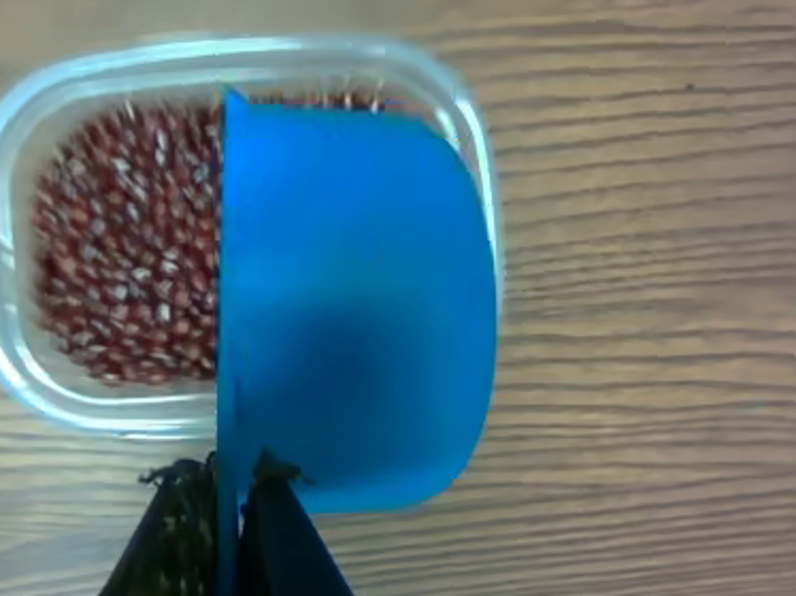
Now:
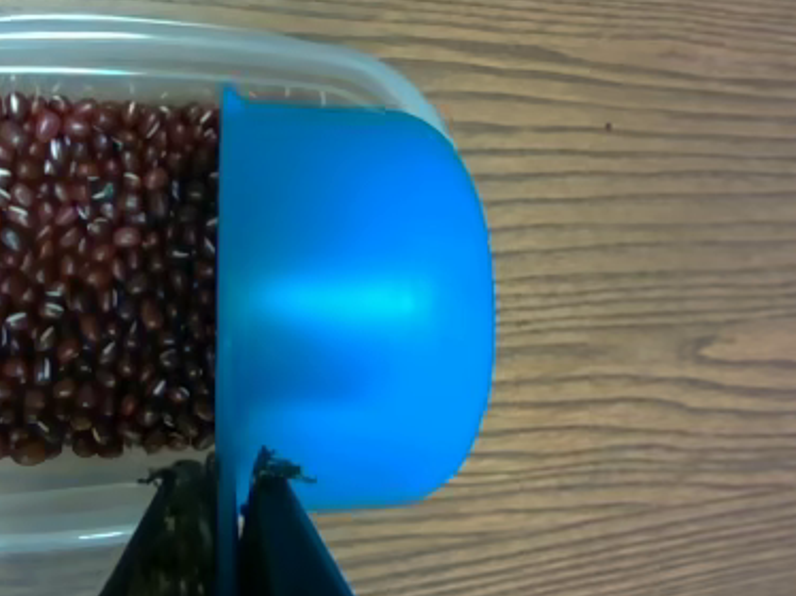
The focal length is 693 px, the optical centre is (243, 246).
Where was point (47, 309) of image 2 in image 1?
[165, 267]
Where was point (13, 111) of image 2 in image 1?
[130, 117]
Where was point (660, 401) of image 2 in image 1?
[788, 355]
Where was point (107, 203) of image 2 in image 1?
[205, 182]
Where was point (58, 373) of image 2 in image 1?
[176, 316]
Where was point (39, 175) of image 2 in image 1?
[151, 163]
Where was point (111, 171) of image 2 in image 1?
[207, 156]
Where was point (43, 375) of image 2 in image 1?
[164, 317]
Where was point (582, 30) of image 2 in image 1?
[649, 1]
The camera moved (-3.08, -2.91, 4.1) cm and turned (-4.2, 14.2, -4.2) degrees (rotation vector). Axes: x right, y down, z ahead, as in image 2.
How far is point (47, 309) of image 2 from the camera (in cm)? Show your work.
Match in image 1: (165, 267)
Lens distortion: small
With the camera's turn undone = (165, 267) rotated by (4.2, -14.2, 4.2) degrees = (-17, 203)
Parallax in y = 203 - 309 = -106 px
Pixels from centre = 203 - 246 = -43 px
Depth = (focal length × move down - pixels from centre × move ahead) / parallax = (693 × (-2.91) - (-43) × 4.1) / (-106) = (-2016.63 - (-176.3)) / (-106) = -1840.33 / (-106) = 17.4 cm
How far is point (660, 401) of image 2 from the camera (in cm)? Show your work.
Match in image 1: (788, 355)
Lens distortion: too large to triangulate
Depth by eye ≈ 29.0 cm
